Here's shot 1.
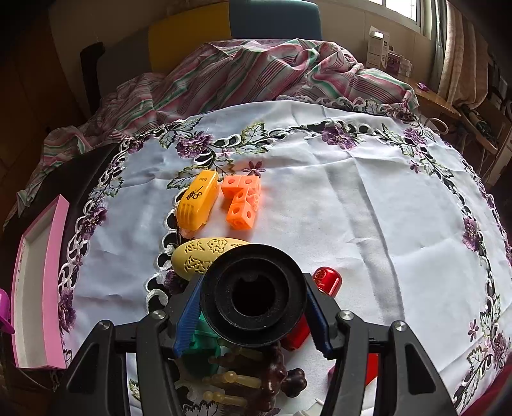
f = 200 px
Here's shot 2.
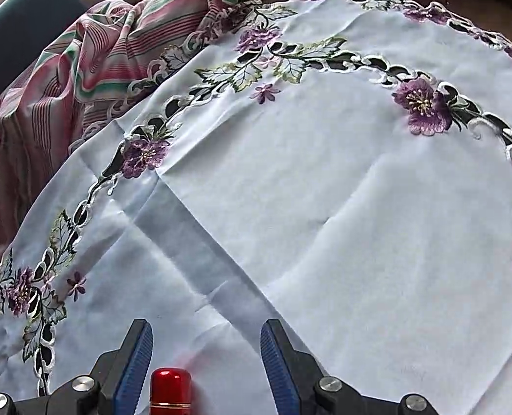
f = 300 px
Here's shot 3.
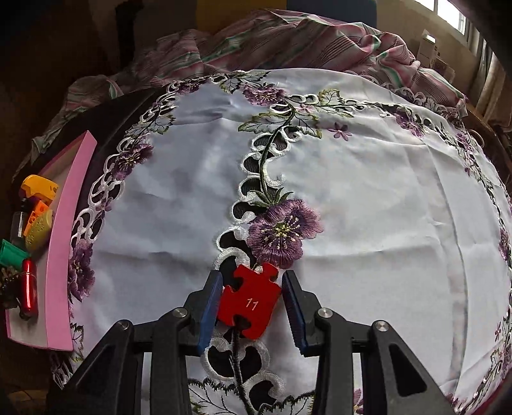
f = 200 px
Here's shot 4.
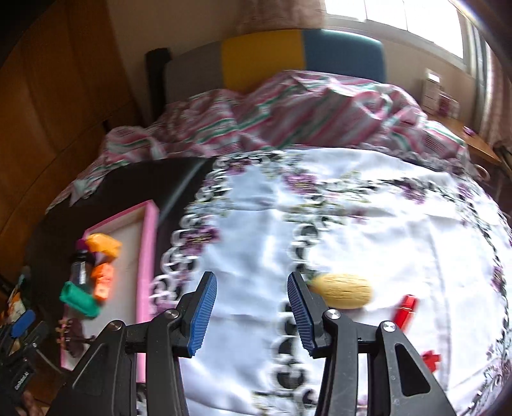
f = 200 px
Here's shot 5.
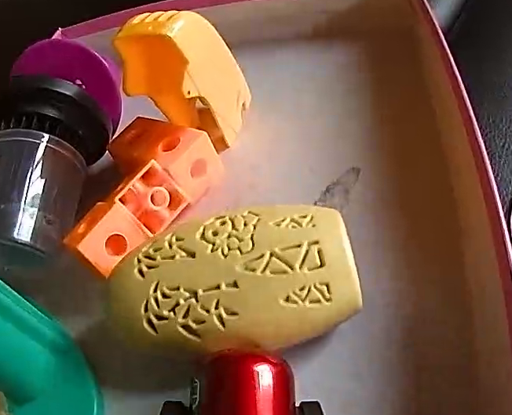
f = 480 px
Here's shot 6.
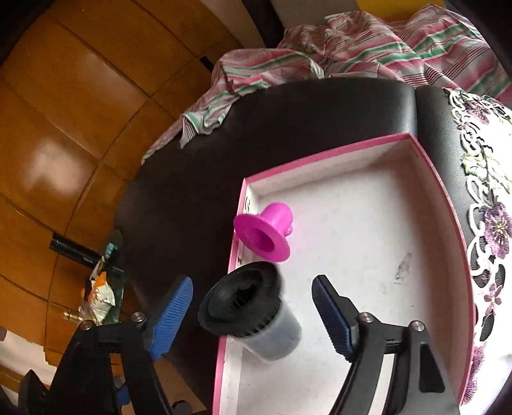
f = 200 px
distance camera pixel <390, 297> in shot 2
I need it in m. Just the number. 0.154
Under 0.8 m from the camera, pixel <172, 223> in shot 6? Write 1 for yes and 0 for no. 1
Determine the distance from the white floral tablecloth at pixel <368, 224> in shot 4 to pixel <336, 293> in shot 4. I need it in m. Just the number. 0.139
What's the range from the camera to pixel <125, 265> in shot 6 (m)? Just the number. 0.400
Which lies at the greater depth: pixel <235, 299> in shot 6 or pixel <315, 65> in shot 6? pixel <315, 65> in shot 6
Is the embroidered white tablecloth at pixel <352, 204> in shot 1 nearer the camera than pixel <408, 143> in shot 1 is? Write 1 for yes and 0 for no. 1
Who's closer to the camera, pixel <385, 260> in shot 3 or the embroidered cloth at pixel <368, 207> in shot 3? pixel <385, 260> in shot 3
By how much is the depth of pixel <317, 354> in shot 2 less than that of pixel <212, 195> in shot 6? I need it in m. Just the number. 0.152
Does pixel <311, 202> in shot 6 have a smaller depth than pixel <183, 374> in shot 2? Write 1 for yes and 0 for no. 0
